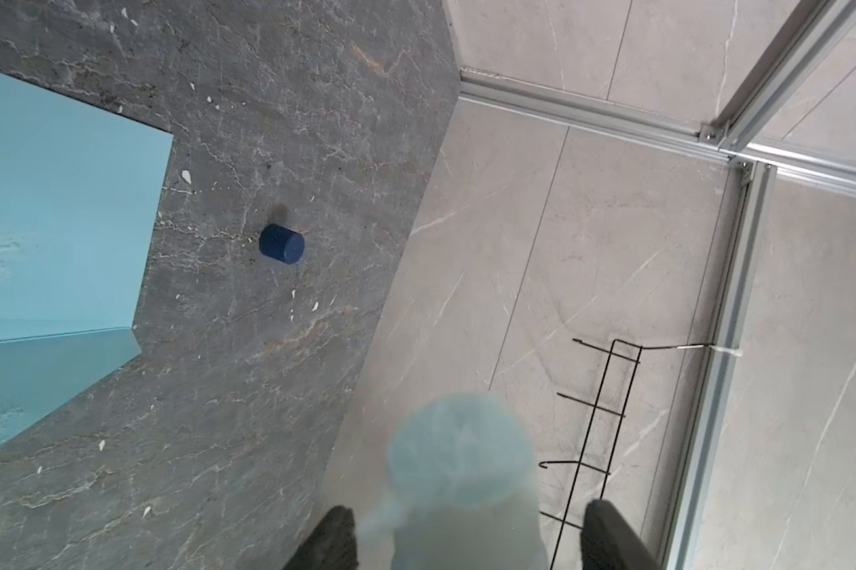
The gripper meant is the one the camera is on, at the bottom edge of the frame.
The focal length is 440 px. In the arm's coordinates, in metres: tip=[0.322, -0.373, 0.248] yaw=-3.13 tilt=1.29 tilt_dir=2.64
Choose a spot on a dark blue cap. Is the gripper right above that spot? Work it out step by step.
Dark blue cap: at (281, 243)
Going straight down, the gripper lands: left of the picture
Error right in the picture ≈ 0.156 m
Error up in the picture ≈ -0.164 m
Picture right, in the arm's axes = (cos(yaw), sin(yaw)) = (cos(-3.13), sin(-3.13)) = (-1.000, -0.012)
Picture up, in the arm's axes = (-sin(yaw), cos(yaw)) = (0.012, -1.000)
Move = error right · picture right + error up · picture up = 0.156 · (-1.000, -0.012) + (-0.164) · (0.012, -1.000) = (-0.158, 0.162) m
New position = tip + move = (0.322, -0.373) + (-0.158, 0.162) = (0.164, -0.211) m
Length of the move = √((-0.158)² + 0.162²) = 0.226 m
Lined up (within 0.02 m)? 0.226 ≥ 0.02, so no
